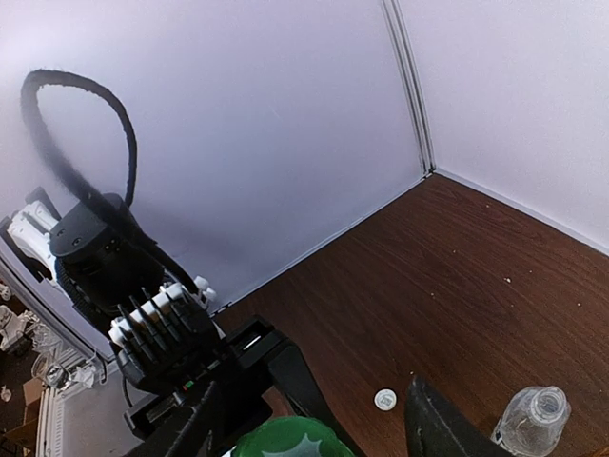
1. Coming at the green bottle at 284,437 from the same side as the white cap at 385,399: is that the left or right in the camera image?
Right
2. If the picture were gradually cropped from its left side, which of the green bottle at 284,437 or the white cap at 385,399 would survive longer?
The white cap
3. Flicking between left and right images of a stereo camera here, which would appear to jump less: the green bottle at 284,437 or the white cap at 385,399?
The white cap
